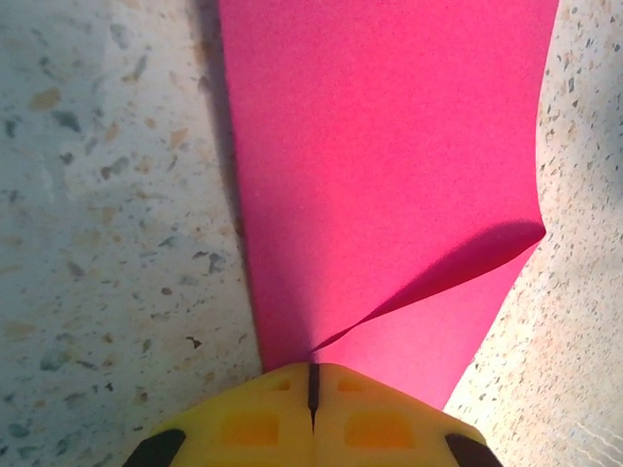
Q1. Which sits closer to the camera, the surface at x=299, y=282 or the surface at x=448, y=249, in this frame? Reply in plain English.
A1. Of the two, the surface at x=299, y=282 and the surface at x=448, y=249, the one nearest the camera is the surface at x=299, y=282.

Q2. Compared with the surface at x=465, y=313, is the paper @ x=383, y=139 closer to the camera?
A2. Yes.

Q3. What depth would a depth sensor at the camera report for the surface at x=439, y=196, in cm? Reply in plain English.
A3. The range from the camera to the surface at x=439, y=196 is 10 centimetres.

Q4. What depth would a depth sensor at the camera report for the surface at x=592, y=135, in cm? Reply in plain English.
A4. The estimated depth of the surface at x=592, y=135 from the camera is 14 centimetres.

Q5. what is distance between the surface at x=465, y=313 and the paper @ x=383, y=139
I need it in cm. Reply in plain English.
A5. The estimated distance from the paper @ x=383, y=139 to the surface at x=465, y=313 is 7 centimetres.

